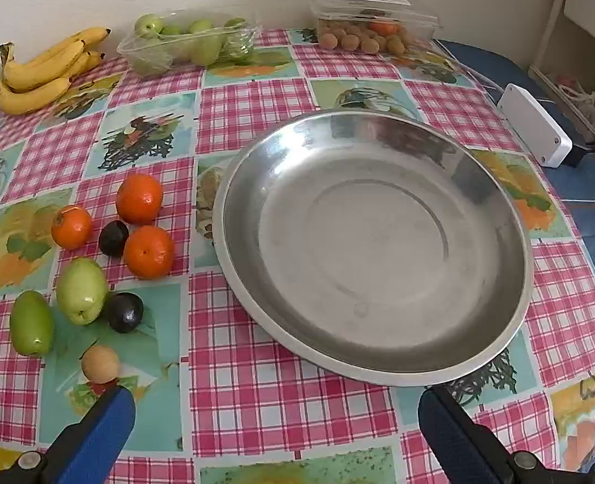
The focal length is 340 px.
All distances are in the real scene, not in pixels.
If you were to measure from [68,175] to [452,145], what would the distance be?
0.373 meters

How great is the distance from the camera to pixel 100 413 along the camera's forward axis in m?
0.075

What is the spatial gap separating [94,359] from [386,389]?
18.2 cm

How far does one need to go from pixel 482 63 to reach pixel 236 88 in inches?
16.97

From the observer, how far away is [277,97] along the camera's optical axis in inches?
13.66

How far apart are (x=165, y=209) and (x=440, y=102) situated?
333 millimetres

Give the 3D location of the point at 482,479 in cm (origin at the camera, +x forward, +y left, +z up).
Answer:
(5.7, -4.7, -5.5)

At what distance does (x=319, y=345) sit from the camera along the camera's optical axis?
0.186 meters

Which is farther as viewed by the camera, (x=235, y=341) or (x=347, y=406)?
(x=235, y=341)

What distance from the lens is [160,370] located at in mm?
186

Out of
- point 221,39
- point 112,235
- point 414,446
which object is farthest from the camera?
point 221,39

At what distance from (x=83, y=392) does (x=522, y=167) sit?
460 mm

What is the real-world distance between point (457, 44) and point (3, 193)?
2.456 feet

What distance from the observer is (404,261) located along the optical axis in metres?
0.237

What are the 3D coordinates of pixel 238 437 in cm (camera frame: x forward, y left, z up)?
(16.6, 3.3, -11.0)

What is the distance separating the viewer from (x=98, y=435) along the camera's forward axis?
0.069 meters

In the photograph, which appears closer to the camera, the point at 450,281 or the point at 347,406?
the point at 347,406

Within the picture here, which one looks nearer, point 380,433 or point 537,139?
point 380,433

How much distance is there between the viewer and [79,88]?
0.404 meters

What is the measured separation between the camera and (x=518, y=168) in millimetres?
309

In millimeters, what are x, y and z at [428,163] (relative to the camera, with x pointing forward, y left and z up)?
(284, -118, 74)

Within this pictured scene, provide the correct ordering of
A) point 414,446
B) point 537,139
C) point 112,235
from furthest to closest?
point 537,139 > point 112,235 > point 414,446

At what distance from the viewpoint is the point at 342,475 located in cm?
15.4
